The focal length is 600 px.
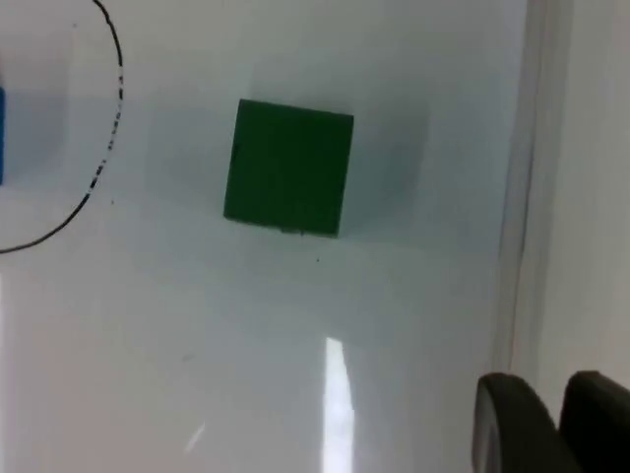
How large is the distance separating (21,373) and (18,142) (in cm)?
11.5

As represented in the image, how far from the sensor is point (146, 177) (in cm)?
29.9

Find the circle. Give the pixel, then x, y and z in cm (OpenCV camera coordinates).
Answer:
(118, 78), at (-9.8, -8.8, 30.3)

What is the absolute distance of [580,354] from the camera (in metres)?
0.284

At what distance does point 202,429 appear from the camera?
0.290 m

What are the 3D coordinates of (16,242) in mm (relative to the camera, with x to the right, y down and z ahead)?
(-148, -5, 301)

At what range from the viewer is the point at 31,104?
11.97 inches

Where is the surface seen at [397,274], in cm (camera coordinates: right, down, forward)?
(4.0, 1.0, 28.9)

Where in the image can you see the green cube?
(289, 168)

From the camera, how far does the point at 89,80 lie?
0.303 meters

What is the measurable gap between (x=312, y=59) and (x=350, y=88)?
0.079ft

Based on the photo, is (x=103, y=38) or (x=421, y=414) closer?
(x=421, y=414)

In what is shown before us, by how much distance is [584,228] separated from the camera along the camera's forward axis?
0.287 metres

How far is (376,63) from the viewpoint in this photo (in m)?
0.296

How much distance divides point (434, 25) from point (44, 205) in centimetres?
21.2

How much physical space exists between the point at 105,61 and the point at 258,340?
0.159 metres

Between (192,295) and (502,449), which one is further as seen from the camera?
(192,295)

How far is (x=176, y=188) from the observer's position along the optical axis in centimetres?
29.8

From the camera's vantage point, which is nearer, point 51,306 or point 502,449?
point 502,449
